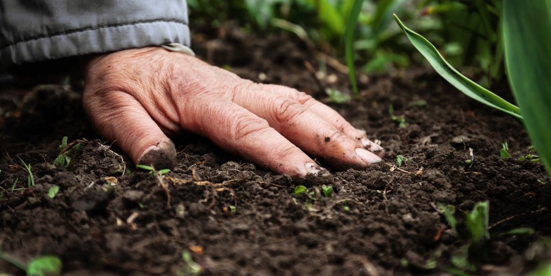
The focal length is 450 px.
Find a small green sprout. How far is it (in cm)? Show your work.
Location: (152, 170)
Edges: (136, 166), (169, 171)
Apparent size = √((169 - 136)² + (171 - 166)²) = 33 px
Real size ≈ 2.0 cm
Distance = focal length · real size / apparent size = 450 · 2.0 / 33 = 27.3 cm
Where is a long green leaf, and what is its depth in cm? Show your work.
Location: (457, 76)
Edges: (394, 16), (522, 123)
Apparent size = √((522 - 394)² + (123 - 16)²) = 167 px
Real size ≈ 10.2 cm
Distance = focal length · real size / apparent size = 450 · 10.2 / 167 = 27.5 cm
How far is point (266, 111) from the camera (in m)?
0.326
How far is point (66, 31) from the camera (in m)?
0.338
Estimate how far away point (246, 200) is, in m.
0.266
